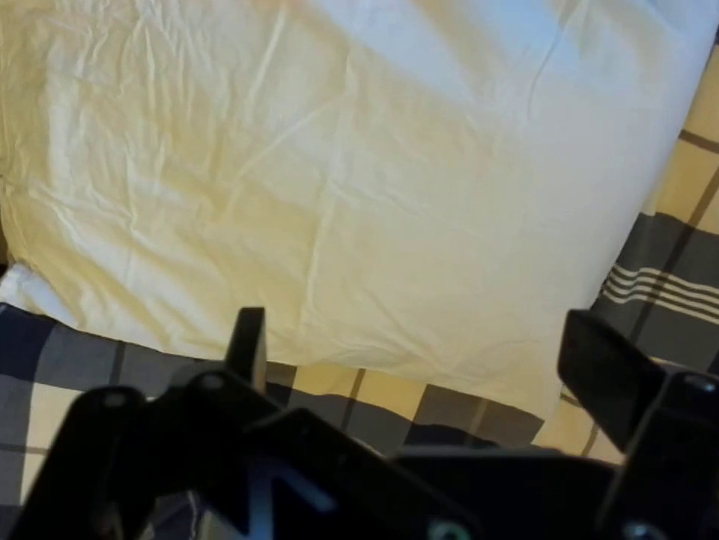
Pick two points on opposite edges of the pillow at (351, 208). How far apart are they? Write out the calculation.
Real size ~ 62.1 cm
Endpoints: (1, 208), (639, 208)
Size in pixels = 639 - 1 = 638 px
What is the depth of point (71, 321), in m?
0.60
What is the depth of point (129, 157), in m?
0.51
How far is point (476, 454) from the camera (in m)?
0.10
